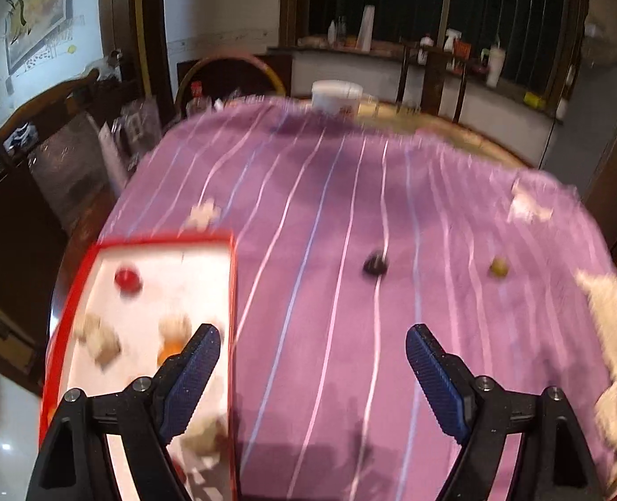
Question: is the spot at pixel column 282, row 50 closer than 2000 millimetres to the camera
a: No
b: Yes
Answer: b

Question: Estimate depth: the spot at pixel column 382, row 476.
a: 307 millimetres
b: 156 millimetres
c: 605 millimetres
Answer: b

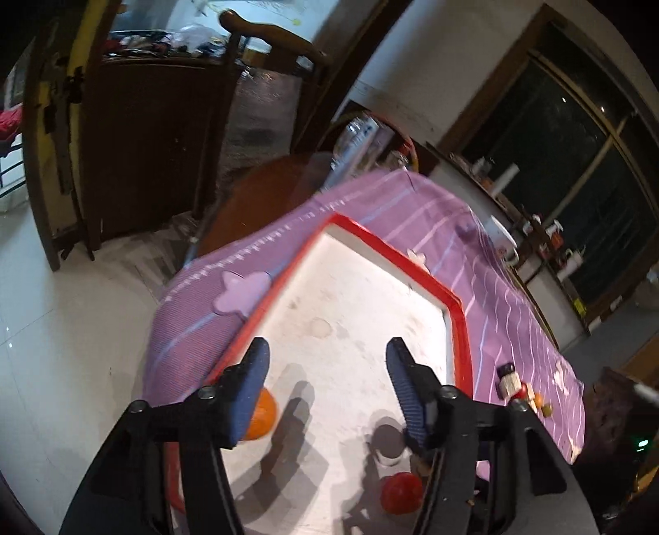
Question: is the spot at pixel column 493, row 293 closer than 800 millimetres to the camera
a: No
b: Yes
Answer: b

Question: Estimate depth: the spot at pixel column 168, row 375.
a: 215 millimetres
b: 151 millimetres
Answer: b

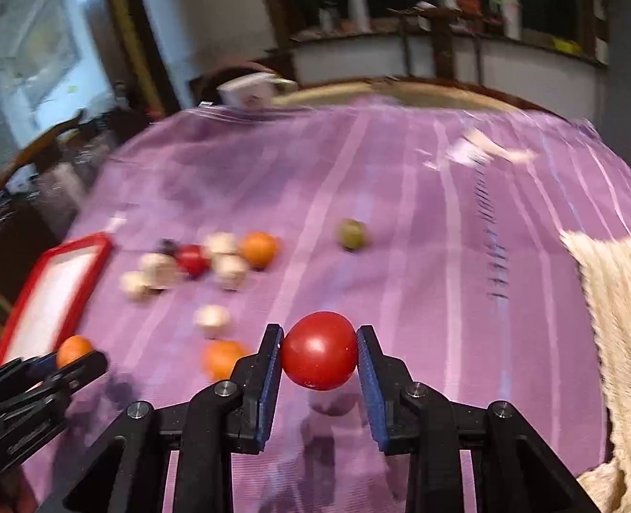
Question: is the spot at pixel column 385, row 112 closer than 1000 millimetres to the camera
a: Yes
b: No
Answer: a

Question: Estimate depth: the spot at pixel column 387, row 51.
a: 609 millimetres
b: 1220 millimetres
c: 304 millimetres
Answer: b

